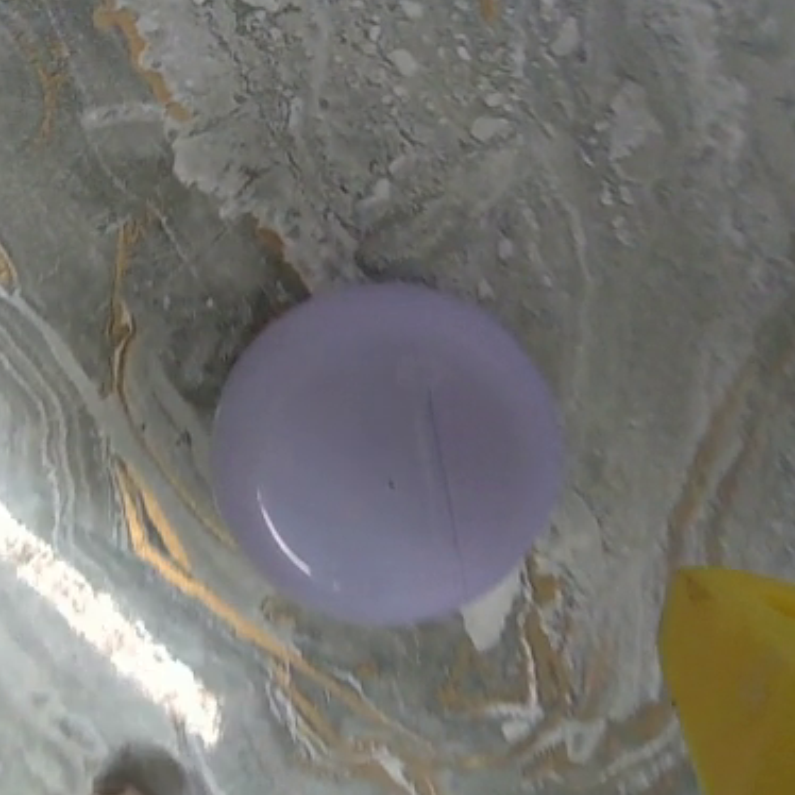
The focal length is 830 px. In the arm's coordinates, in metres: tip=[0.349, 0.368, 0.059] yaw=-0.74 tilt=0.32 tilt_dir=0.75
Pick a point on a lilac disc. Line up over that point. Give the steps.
Lilac disc: at (387, 434)
Spot straight below the gripper: (312, 539)
Offset right in the picture ≈ 0.011 m
Offset up in the picture ≈ 0.015 m
Picture right, in the arm's axes = (cos(yaw), sin(yaw)) = (cos(-0.74), sin(-0.74)) = (0.738, -0.674)
Picture up, in the arm's axes = (-sin(yaw), cos(yaw)) = (0.674, 0.738)
Move = offset right × picture right + offset up × picture up = 0.011 × (0.738, -0.674) + 0.015 × (0.674, 0.738) = (0.018, 0.004) m
Target = tip + move = (0.349, 0.368) + (0.018, 0.004) = (0.367, 0.372) m
Length of the move = √(0.018² + 0.004²) = 0.018 m
Already lined up (within 0.02 m)? 0.018 < 0.02, so yes
